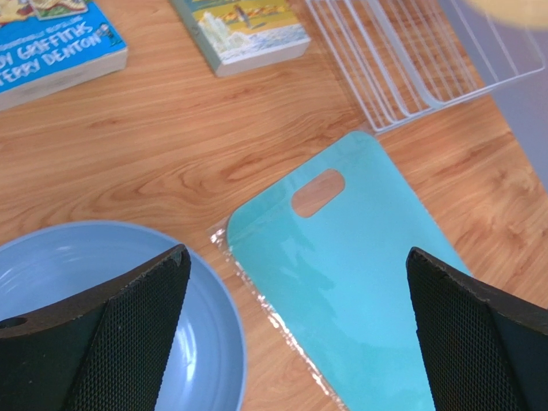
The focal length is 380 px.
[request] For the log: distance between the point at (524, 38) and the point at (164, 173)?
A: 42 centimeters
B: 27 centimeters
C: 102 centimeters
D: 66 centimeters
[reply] D
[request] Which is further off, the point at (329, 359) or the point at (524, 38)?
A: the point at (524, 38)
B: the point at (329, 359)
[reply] A
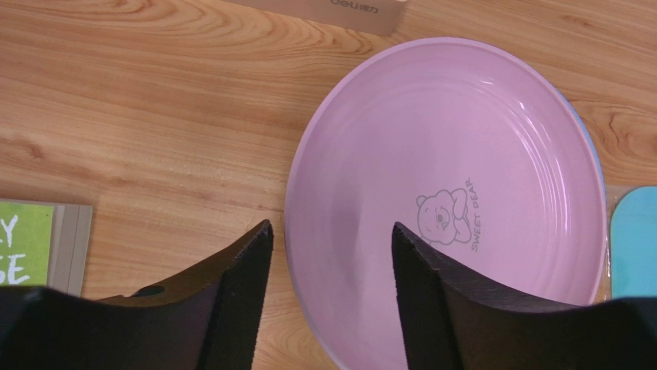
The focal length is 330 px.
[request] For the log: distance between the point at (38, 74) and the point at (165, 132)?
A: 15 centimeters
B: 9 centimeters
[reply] B
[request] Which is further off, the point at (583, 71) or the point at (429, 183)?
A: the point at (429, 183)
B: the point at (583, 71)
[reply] B
